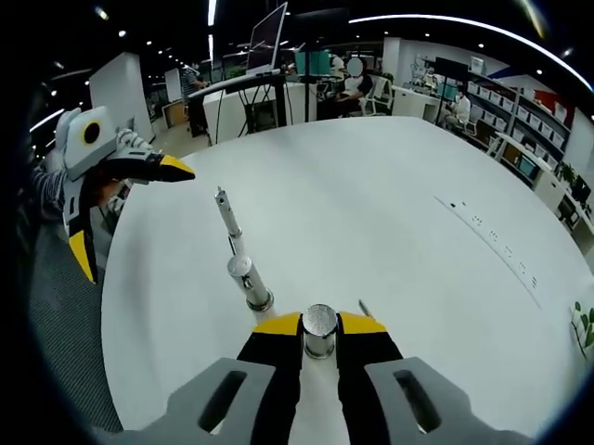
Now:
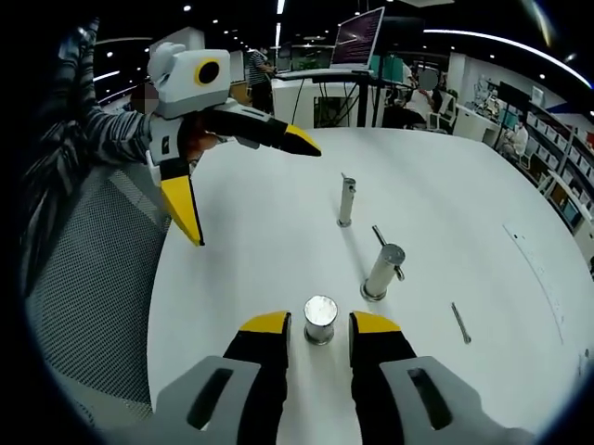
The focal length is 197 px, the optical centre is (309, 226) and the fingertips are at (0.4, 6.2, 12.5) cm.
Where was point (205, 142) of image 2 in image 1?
[108, 189]
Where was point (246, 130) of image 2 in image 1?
[134, 170]
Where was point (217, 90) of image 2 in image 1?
[104, 143]
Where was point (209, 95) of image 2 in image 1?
[98, 150]
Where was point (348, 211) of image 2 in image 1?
[233, 222]
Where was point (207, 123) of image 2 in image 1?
[107, 172]
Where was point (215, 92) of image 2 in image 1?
[103, 146]
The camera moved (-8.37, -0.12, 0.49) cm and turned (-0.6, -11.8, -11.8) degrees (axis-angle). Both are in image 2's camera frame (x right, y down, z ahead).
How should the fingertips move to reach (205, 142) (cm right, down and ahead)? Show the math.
Match in image 1: (108, 189)
Lens distortion: too large to triangulate
Estimated depth ≈ 17.8 cm
Right of the camera ≈ -11.2 cm
Down from the camera ≈ -9.2 cm
Offset = (right, down, depth) - fingertips = (-11.2, -9.2, 17.8) - (0.4, 6.2, 12.5) = (-11.6, -15.4, 5.3) cm
Would closing now pinch that exact spot? no
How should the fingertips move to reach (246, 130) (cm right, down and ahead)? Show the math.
Match in image 1: (134, 170)
Lens distortion: too large to triangulate
Estimated depth ≈ 18.4 cm
Right of the camera ≈ -6.7 cm
Down from the camera ≈ -10.3 cm
Offset = (right, down, depth) - fingertips = (-6.7, -10.3, 18.4) - (0.4, 6.2, 12.5) = (-7.1, -16.5, 5.9) cm
Would closing now pinch that exact spot? no
